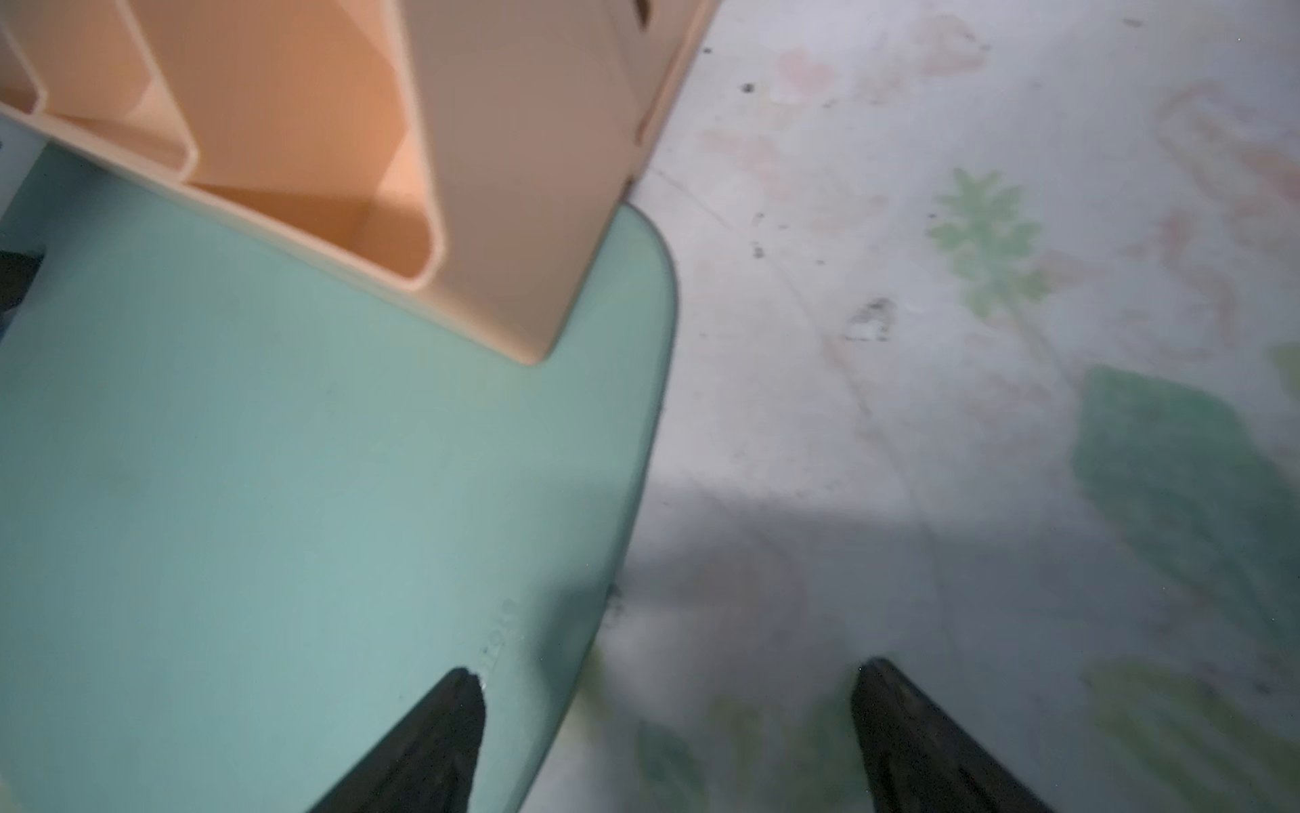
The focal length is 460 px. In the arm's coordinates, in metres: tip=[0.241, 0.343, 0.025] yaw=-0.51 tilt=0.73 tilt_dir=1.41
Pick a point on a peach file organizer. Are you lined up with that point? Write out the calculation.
Peach file organizer: at (426, 142)
Spot straight below the gripper: (665, 658)
Gap right in the image ~ -0.027 m
Gap up in the image ~ 0.087 m
Image right, in the arm's axes = (cos(yaw), sin(yaw)) = (cos(-0.51), sin(-0.51)) = (0.873, -0.488)
Image up, in the arm's axes = (-sin(yaw), cos(yaw)) = (0.488, 0.873)
Move = gap right * image right + gap up * image up = -0.027 * (0.873, -0.488) + 0.087 * (0.488, 0.873) = (0.019, 0.089) m
Goal = tip + move = (0.241, 0.343) + (0.019, 0.089) = (0.260, 0.432) m
Length of the move = sqrt(0.019**2 + 0.089**2) = 0.091 m
Lined up (within 0.02 m)? 0.091 >= 0.02, so no
